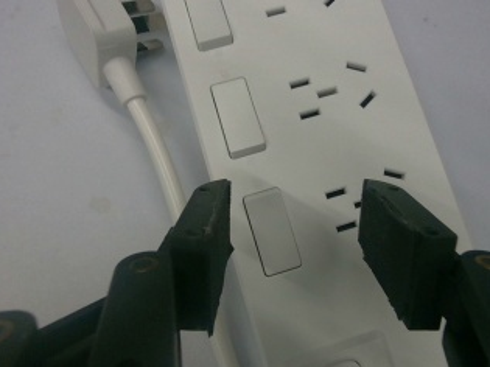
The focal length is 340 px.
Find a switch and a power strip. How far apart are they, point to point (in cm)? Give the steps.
Switch: pixel (265, 202), depth ≈ 12.2 cm
Power strip: pixel (313, 126), depth ≈ 12.7 cm
Gap in the image plane ≈ 3.4 cm
Depth gap = 12.7 - 12.2 = 0.5 cm
Distance = √(gap in the image plane² + depth gap²) = √(3.4² + 0.5²) = 3.4 cm
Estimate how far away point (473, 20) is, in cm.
16.4
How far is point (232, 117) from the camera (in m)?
0.125
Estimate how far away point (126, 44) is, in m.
0.127
